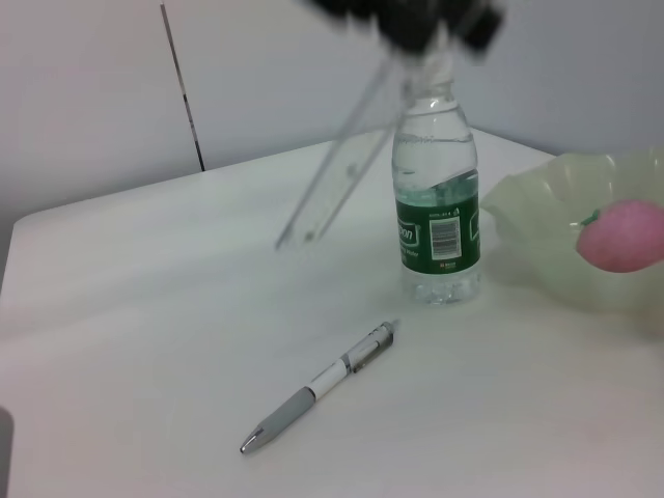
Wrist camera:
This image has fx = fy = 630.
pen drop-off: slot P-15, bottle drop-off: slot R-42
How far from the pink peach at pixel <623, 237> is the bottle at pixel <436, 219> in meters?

0.124 m

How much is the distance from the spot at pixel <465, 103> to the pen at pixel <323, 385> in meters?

0.592 m

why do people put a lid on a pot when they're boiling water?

a lid keeps the heat in, so the water boils faster.

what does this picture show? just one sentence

a white table with a pen, a water bottle with a green label and a pale green bowl holding something pink, with a blurry gripper reaching in from the top.

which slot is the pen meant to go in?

the pen is meant to go in slot P-15.

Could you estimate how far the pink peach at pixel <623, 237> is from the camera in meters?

0.424 m

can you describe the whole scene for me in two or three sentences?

a white table stands against a pale grey wall that has a thin dark seam in it. a grey and white pen lies near the middle, with a clear water bottle behind it and a pale green bowl with a pink fruit-like object on the right. a blurry gripper hangs down from the top of the view.

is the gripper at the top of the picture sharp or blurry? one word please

blurry

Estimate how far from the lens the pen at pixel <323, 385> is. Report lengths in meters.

0.384 m

